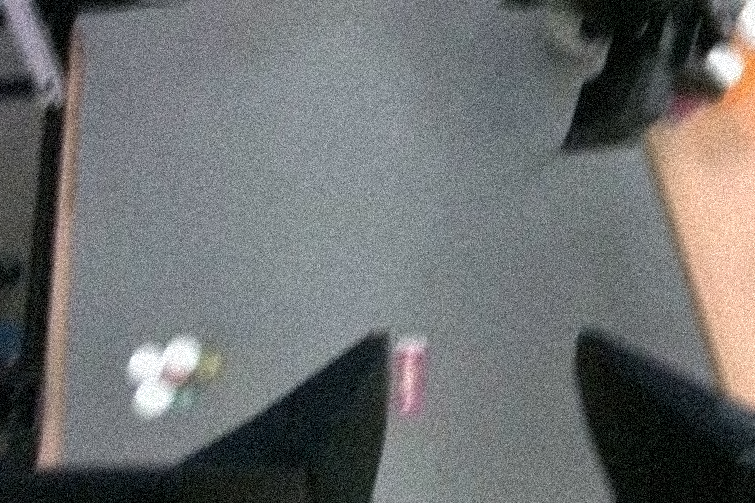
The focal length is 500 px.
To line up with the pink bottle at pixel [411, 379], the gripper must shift left.
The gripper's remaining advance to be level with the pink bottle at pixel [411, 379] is 298 mm.
